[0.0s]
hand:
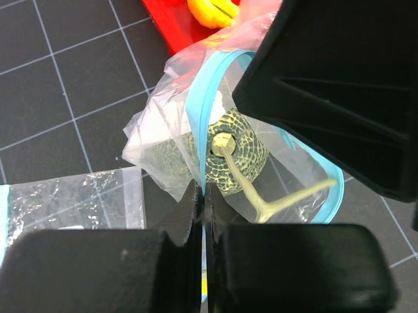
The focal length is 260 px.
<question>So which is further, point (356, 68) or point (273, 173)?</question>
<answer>Point (273, 173)</answer>
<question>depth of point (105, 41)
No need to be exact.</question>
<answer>36 cm</answer>
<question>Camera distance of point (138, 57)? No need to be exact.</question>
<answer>36 cm</answer>
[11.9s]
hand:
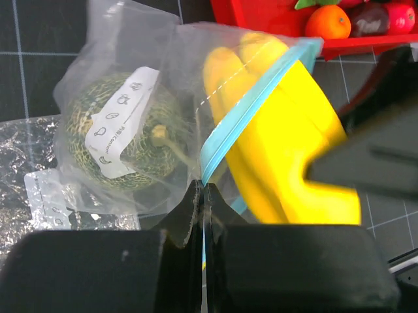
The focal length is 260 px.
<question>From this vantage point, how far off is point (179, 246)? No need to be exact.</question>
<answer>4 cm</answer>
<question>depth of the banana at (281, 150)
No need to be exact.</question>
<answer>14 cm</answer>
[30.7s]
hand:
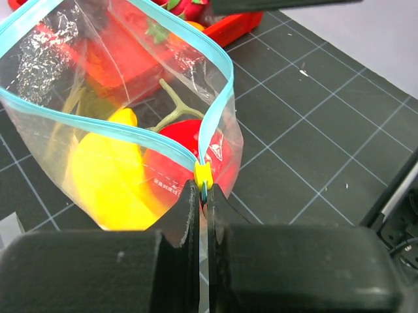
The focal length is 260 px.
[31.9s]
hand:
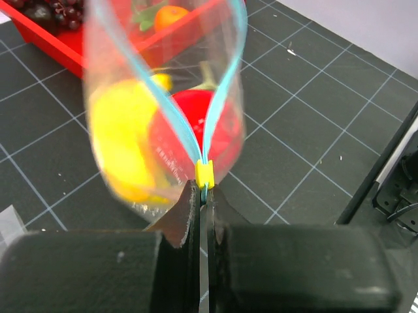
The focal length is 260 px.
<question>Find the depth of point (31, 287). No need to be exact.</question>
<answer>3 cm</answer>
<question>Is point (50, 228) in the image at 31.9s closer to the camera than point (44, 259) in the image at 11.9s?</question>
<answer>No</answer>
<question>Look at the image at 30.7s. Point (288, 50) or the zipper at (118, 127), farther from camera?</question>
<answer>Point (288, 50)</answer>
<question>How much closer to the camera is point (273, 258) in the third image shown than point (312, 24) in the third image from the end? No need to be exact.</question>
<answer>40 cm</answer>
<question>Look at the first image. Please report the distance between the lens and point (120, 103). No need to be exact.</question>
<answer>34 cm</answer>
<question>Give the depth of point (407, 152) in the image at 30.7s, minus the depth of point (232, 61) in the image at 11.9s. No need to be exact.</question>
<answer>29 cm</answer>
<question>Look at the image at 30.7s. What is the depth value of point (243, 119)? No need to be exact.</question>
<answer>46 cm</answer>
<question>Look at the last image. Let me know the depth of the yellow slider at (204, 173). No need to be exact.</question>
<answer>13 cm</answer>
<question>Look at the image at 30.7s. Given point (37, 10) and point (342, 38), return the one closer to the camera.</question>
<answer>Point (37, 10)</answer>
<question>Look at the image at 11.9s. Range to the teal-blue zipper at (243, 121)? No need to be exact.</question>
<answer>13 cm</answer>
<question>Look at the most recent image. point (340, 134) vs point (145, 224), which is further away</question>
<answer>Point (340, 134)</answer>
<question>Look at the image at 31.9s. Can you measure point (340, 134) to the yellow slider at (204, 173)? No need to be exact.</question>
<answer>39 cm</answer>
